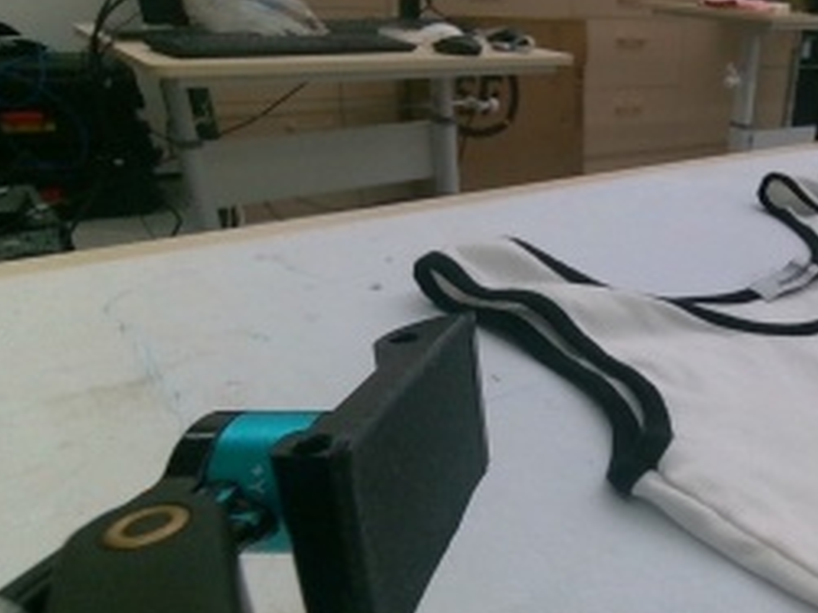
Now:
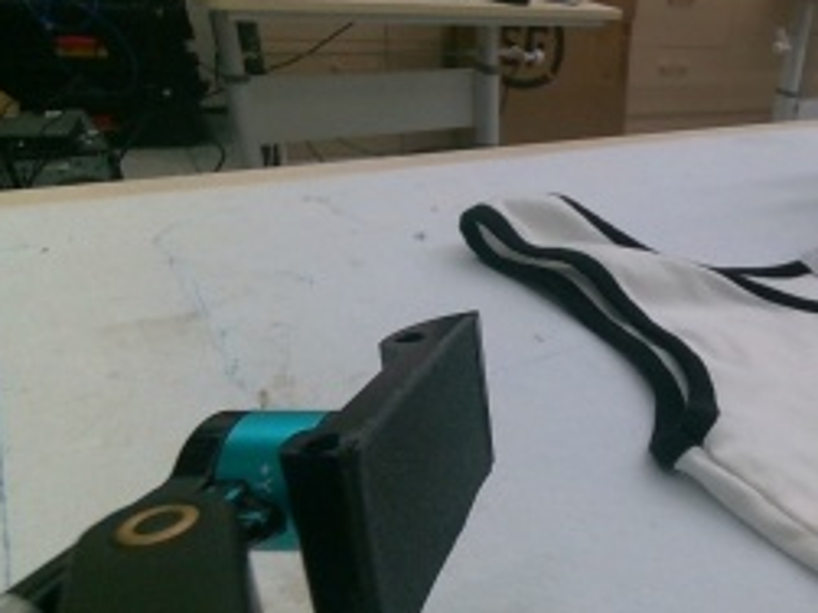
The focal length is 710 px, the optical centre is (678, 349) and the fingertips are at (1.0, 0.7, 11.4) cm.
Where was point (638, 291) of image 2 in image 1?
[592, 326]
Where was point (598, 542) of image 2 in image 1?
[557, 572]
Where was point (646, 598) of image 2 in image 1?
out of view
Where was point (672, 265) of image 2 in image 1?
[625, 299]
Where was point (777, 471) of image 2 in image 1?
[731, 489]
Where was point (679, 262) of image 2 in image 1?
[632, 295]
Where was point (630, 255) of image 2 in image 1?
[583, 292]
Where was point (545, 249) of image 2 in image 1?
[498, 291]
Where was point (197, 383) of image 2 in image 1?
[151, 446]
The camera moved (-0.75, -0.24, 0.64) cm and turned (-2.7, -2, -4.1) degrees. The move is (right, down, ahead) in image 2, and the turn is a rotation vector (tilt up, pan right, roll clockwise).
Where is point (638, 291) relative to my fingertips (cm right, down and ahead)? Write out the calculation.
In image 1: (592, 326)
Lens distortion: small
Without the rotation = (592, 326) rotated by (2.7, 2, 4.1) degrees = (620, 287)
Parallax in x = 620 − 638 = -18 px
Pixels from centre = 620 − 678 = -58 px
Depth = (focal length × move right − pixels from centre × move ahead) ÷ parallax = (710 × (-0.75) − (-58) × 0.64) ÷ (-18) = (-532.5 − (-37.12)) ÷ (-18) = -495.38 ÷ (-18) = 27.5 cm
Right of the camera = (x − centre x) × depth ÷ focal length = (638 − 678) × 27.5 ÷ 710 = -1.5 cm
Down from the camera = (y − centre y) × depth ÷ focal length = (291 − 349) × 27.5 ÷ 710 = -2.2 cm
From the fingertips = (right, down, depth) − fingertips = (-1.5, -2.2, 27.5) − (1.0, 0.7, 11.4) = (-2.5, -2.9, 16.1) cm
Is that point where the fingertips would close? no
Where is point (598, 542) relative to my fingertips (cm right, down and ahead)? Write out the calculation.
In image 1: (557, 572)
Lens distortion: small
Without the rotation = (557, 572) rotated by (2.7, 2, 4.1) degrees = (570, 527)
Parallax in x = 570 − 598 = -28 px
Pixels from centre = 570 − 678 = -108 px
Depth = (focal length × move right − pixels from centre × move ahead) ÷ parallax = (710 × (-0.75) − (-108) × 0.64) ÷ (-28) = (-532.5 − (-69.12)) ÷ (-28) = -463.38 ÷ (-28) = 16.5 cm
Right of the camera = (x − centre x) × depth ÷ focal length = (598 − 678) × 16.5 ÷ 710 = -1.9 cm
Down from the camera = (y − centre y) × depth ÷ focal length = (542 − 349) × 16.5 ÷ 710 = 4.5 cm
From the fingertips = (right, down, depth) − fingertips = (-1.9, 4.5, 16.5) − (1.0, 0.7, 11.4) = (-2.9, 3.8, 5.1) cm
Is that point where the fingertips would close? no
